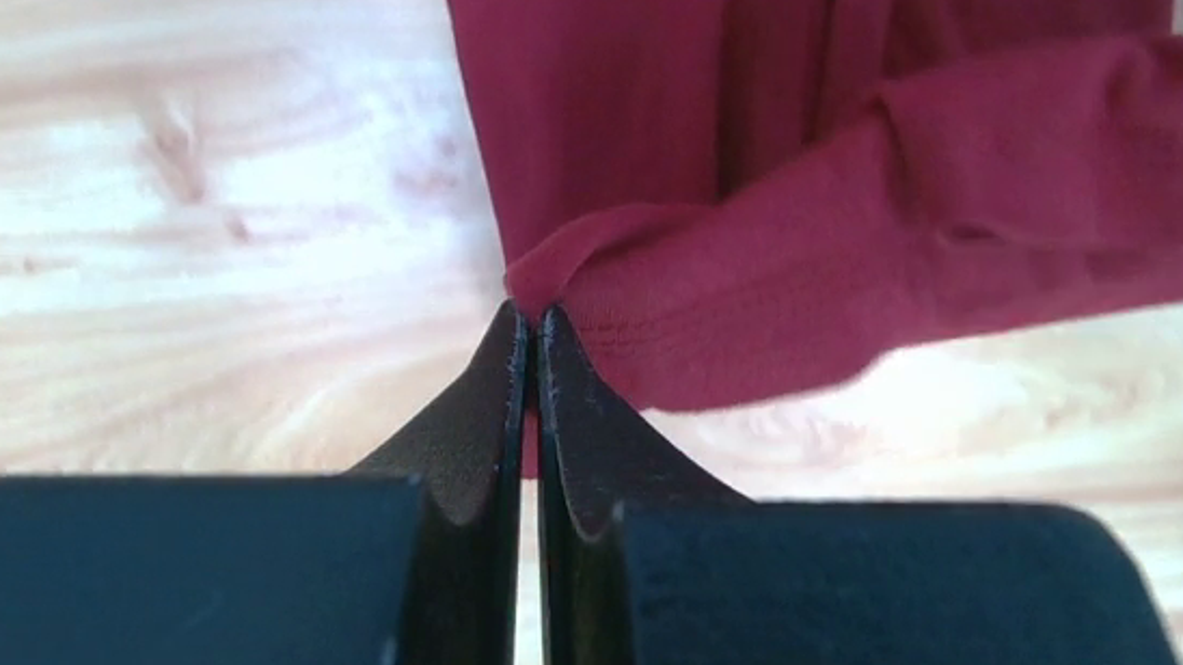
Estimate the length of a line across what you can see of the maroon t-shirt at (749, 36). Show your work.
Physical size ≈ 22.4 cm
Edges: (460, 54), (1172, 10)
Size in the image = √((1172 − 460)² + (54 − 10)²) = 713 px
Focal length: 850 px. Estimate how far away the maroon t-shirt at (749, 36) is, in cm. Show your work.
Depth = focal length × physical size ÷ size in the image = 850 × 22.4 ÷ 713 = 26.7 cm
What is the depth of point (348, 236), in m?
0.29
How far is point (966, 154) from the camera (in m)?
0.17
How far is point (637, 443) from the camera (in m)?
0.09
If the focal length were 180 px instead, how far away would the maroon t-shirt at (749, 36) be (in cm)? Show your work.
Depth = focal length × physical size ÷ size in the image = 180 × 22.4 ÷ 713 = 5.7 cm
